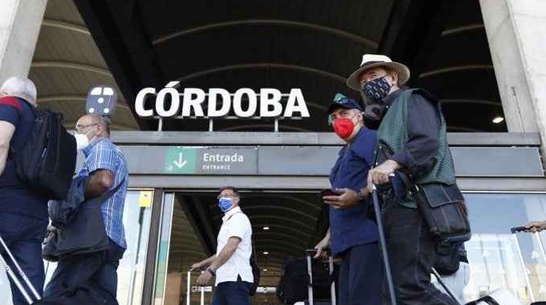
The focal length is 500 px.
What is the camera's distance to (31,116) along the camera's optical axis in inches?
122

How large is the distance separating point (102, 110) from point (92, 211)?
20.4 feet

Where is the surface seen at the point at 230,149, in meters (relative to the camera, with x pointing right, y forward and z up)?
(-0.61, 7.15, 0.03)

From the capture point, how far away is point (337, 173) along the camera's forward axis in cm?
353

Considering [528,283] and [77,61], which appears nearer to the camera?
[528,283]

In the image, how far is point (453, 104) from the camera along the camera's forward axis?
1809 centimetres

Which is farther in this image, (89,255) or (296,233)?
(296,233)

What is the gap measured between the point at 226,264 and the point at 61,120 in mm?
2178

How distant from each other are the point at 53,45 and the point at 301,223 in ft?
43.8

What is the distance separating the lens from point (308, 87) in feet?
56.8

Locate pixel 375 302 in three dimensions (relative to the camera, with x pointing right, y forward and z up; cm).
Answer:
(64, 308, -93)

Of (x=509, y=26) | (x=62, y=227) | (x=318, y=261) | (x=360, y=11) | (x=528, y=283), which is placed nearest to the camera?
(x=62, y=227)

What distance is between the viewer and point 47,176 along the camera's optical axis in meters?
2.84

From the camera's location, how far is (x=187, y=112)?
27.9 ft

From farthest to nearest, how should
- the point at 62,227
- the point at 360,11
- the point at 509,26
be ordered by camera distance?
the point at 360,11
the point at 509,26
the point at 62,227

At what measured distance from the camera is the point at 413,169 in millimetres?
2505

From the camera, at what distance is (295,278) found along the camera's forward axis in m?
4.79

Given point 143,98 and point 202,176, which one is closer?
point 202,176

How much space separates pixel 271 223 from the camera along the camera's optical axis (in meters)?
24.3

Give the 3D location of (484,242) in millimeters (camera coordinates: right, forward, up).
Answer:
(2857, 6745, -1221)

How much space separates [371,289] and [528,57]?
5.46m

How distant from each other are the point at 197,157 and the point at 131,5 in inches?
283

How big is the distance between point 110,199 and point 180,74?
13.5 meters
